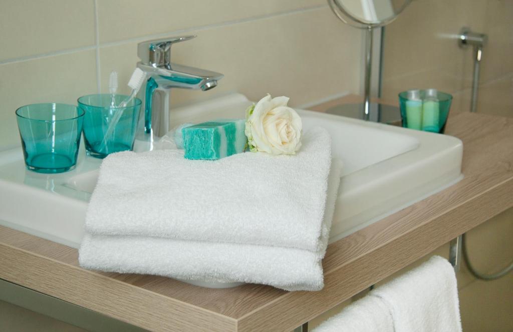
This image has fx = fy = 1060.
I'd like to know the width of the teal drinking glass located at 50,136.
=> 9 cm.
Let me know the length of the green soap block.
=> 8 cm.
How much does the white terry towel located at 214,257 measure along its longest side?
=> 27 cm.
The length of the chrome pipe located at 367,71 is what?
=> 17 cm.
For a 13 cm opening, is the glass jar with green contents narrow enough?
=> Yes.
